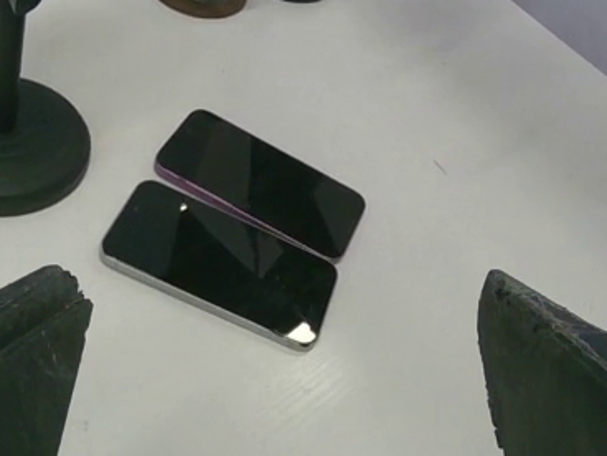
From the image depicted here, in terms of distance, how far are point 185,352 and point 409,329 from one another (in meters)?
0.153

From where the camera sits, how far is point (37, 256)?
0.428 metres

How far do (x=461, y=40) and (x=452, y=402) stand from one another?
1.332 feet

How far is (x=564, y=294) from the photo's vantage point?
547 millimetres

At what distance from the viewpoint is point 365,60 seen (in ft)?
2.132

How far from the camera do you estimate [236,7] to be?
0.633 metres

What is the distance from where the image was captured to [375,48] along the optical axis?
0.664m

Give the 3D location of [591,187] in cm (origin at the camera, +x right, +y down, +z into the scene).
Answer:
(25.8, -3.6, 63.9)

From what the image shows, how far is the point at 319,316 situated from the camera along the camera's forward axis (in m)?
0.457

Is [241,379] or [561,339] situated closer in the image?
[561,339]

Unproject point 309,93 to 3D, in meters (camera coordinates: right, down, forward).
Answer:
(0.005, -0.113, 0.597)

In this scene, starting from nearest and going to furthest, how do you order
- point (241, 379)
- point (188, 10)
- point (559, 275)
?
1. point (241, 379)
2. point (559, 275)
3. point (188, 10)

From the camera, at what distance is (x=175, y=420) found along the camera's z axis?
0.395m

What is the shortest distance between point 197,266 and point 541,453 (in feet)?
1.168

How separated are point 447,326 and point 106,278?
0.751 ft

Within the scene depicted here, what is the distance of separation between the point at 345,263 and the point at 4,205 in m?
0.225

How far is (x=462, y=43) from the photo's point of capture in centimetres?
71.6

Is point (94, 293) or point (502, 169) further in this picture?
point (502, 169)

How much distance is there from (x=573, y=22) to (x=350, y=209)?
45.1cm

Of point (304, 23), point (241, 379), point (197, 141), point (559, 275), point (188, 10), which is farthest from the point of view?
point (304, 23)

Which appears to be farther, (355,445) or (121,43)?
(121,43)

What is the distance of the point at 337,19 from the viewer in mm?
676

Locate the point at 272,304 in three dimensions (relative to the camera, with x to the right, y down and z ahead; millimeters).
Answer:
(-19, 48, 450)
